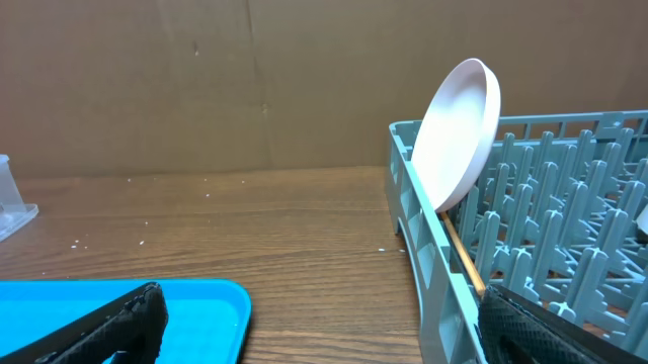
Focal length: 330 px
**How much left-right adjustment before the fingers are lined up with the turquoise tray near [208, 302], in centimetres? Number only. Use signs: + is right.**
-12.0

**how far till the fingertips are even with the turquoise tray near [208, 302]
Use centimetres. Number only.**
18.6

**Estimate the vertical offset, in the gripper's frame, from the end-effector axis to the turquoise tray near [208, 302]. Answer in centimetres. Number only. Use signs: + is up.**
-18.8

